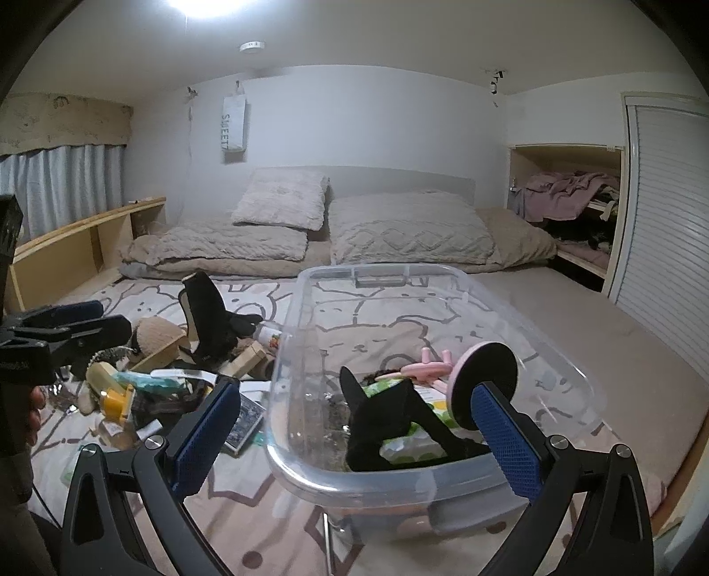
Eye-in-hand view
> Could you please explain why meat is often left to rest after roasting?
Resting lets the juices settle back into the meat, so less is lost when it is cut.
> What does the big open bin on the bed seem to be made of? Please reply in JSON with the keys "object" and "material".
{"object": "open bin", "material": "clear plastic"}
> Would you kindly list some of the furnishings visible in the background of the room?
Pillows, curtains, wooden shelving, a slatted white door
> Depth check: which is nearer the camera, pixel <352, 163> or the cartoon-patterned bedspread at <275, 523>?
The cartoon-patterned bedspread at <275, 523>.
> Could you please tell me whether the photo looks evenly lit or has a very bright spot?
There is a very bright, washed-out light at the top of the photo, while the rest of the room is more softly lit.
